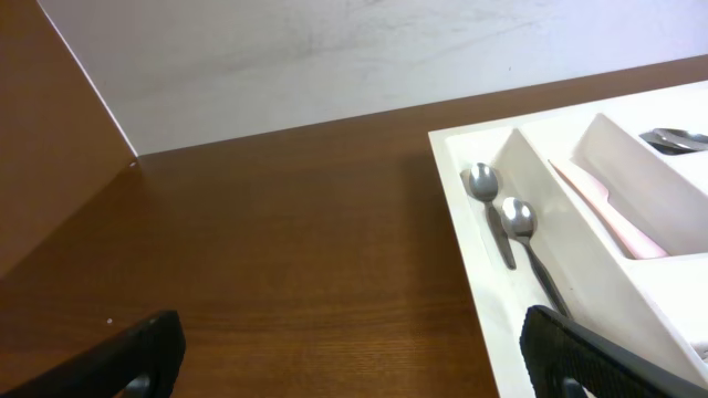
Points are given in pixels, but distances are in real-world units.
- Work out how far the point at column 29, row 372 is from the point at column 655, row 187.
- Close to 22.3 in.
- Please estimate how far the point at column 242, row 54 lies from the point at column 324, row 347.
- approx 19.0 in
- Quick one: the point at column 68, row 113 or the point at column 355, row 341, which is farther out from the camera?
- The point at column 68, row 113 lies farther out.
- The point at column 68, row 113 from the point at column 355, row 341, distance?
- About 24.3 in.
- Is the point at column 35, row 222 farther from the camera than the point at column 29, row 372, or is it the other way around?
- It would be the point at column 35, row 222.
